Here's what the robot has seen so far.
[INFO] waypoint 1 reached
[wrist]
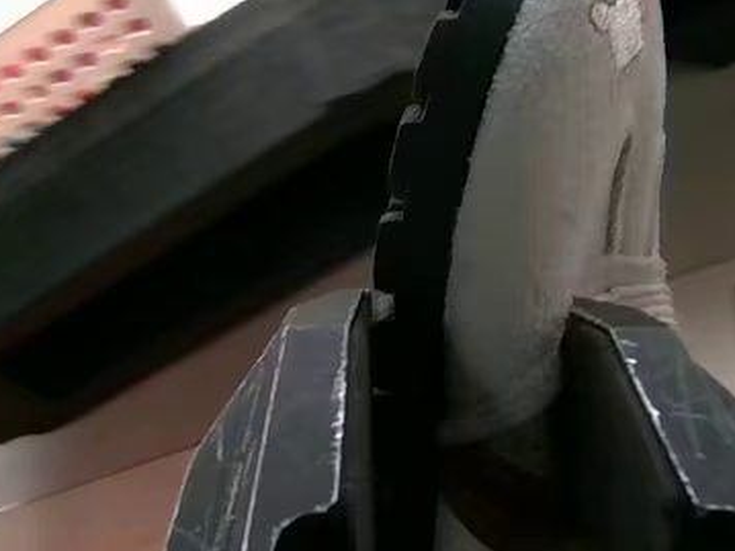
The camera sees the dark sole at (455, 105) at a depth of 0.079 meters.
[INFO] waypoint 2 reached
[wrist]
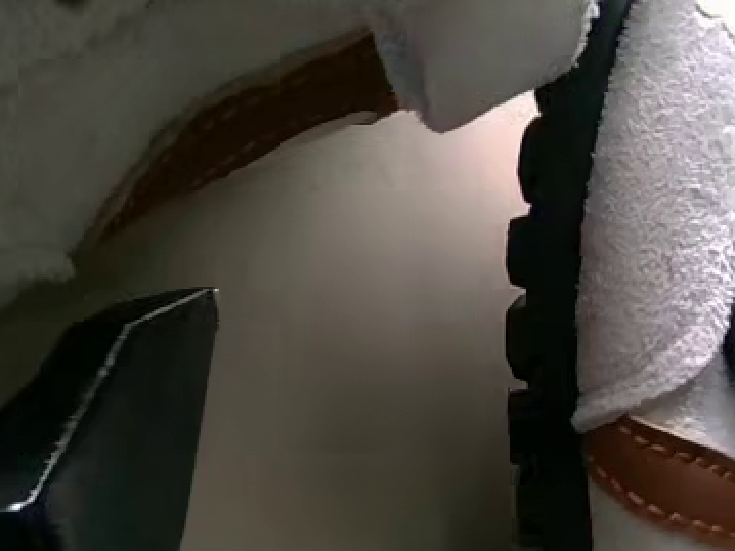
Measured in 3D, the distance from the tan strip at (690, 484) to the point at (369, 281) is 0.057 meters.
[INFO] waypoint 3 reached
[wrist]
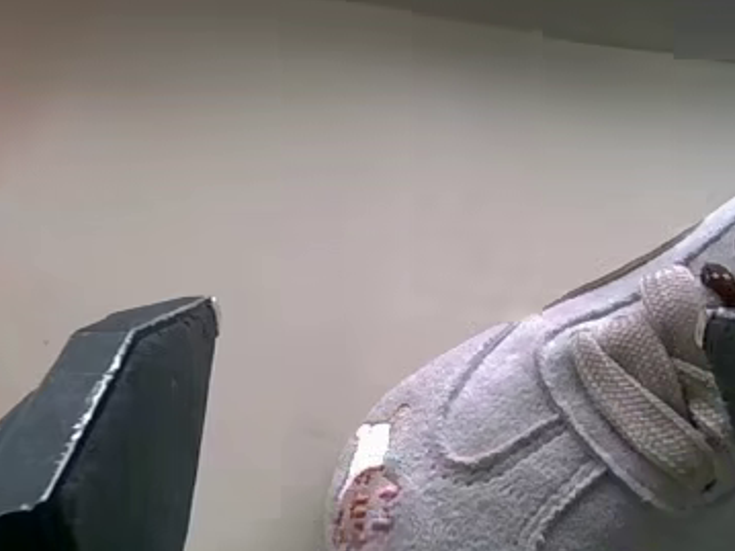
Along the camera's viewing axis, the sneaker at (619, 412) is 0.140 meters out.
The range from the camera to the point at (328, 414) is 0.185 meters.
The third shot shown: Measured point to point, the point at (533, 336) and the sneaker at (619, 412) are 0.026 meters apart.
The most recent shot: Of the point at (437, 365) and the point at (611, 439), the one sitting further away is the point at (437, 365).
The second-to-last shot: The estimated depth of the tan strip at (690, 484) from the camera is 0.089 meters.
